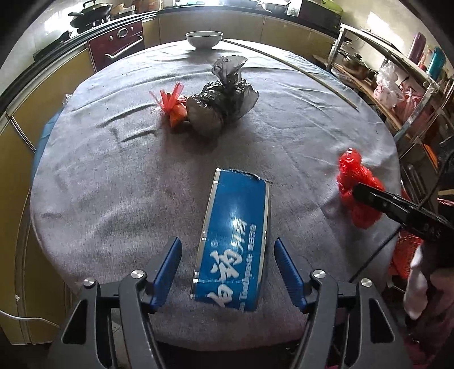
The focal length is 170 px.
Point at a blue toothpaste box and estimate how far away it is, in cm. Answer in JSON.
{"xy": [230, 254], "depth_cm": 9.6}
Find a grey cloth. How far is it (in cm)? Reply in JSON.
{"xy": [119, 183], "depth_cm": 17.0}
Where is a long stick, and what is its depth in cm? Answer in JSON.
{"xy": [289, 64], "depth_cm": 38.8}
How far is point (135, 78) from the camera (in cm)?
29.2
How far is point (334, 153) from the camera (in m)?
0.221
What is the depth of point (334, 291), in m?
0.059
